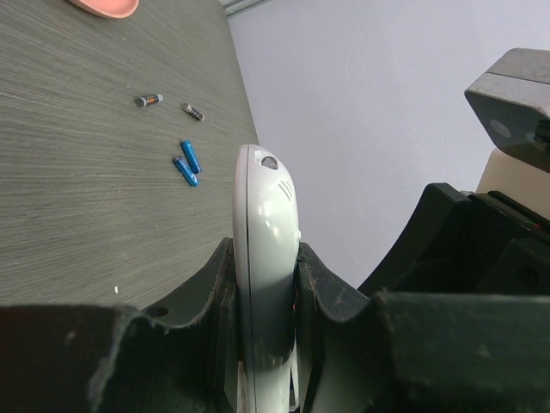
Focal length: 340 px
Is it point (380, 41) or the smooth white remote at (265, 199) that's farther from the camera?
point (380, 41)

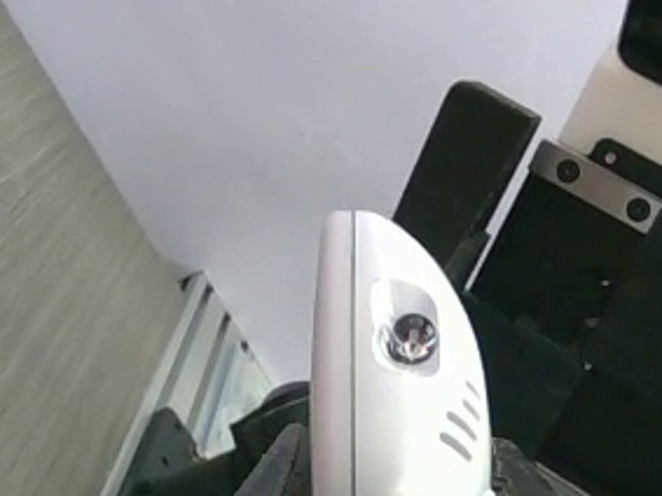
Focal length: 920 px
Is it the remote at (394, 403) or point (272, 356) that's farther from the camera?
point (272, 356)

